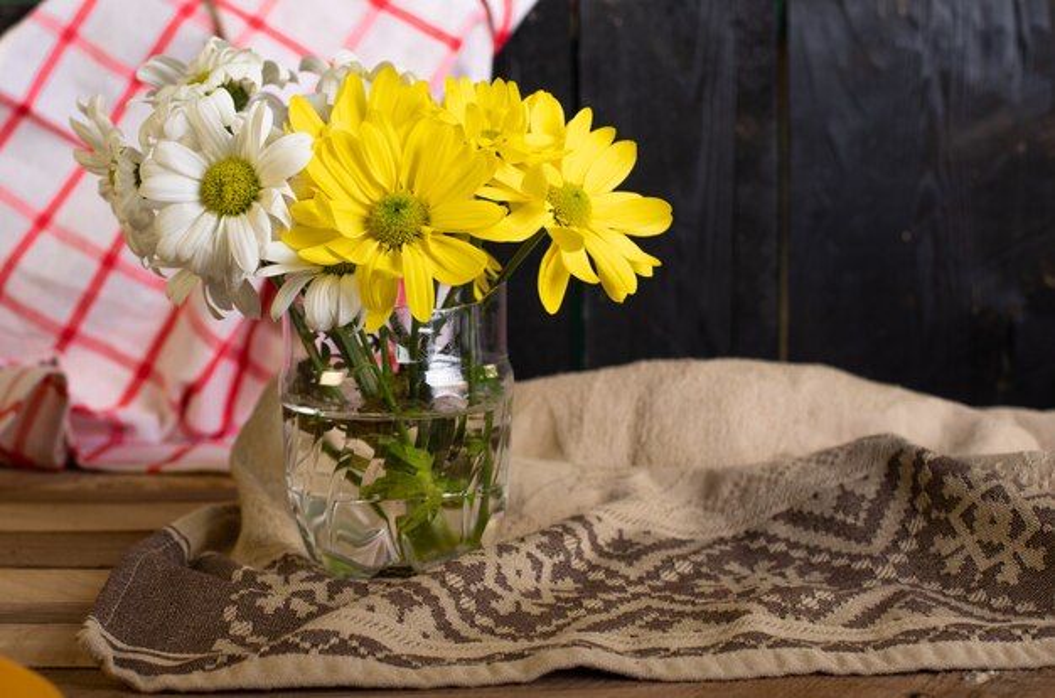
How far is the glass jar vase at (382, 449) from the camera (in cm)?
90.3
